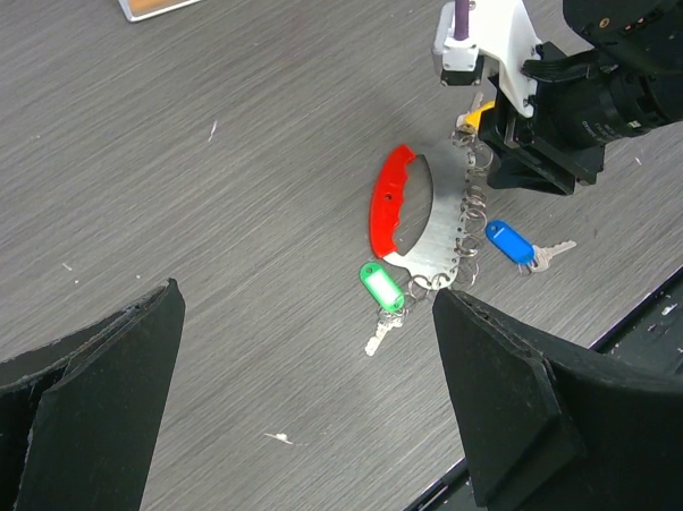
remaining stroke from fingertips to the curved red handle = 21 cm.
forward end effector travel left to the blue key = 17 cm.
